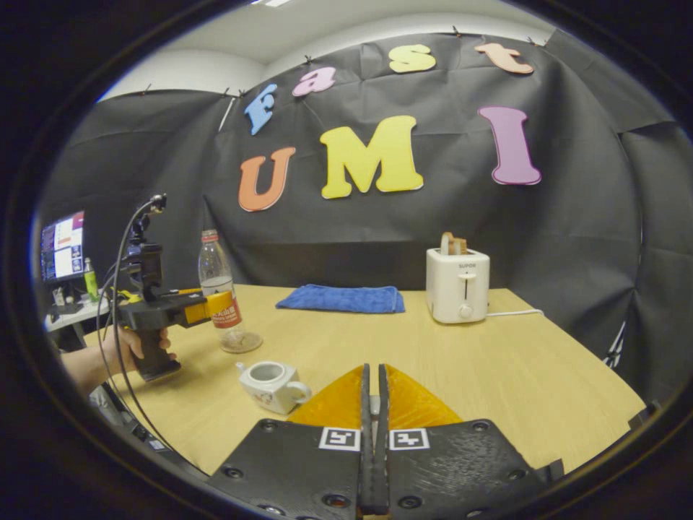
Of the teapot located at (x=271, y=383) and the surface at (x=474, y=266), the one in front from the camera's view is the teapot located at (x=271, y=383).
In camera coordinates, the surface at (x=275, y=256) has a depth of 35.4 in.
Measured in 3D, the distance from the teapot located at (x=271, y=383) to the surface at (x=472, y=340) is 14.0 in.
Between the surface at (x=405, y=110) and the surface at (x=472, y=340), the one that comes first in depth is the surface at (x=472, y=340).
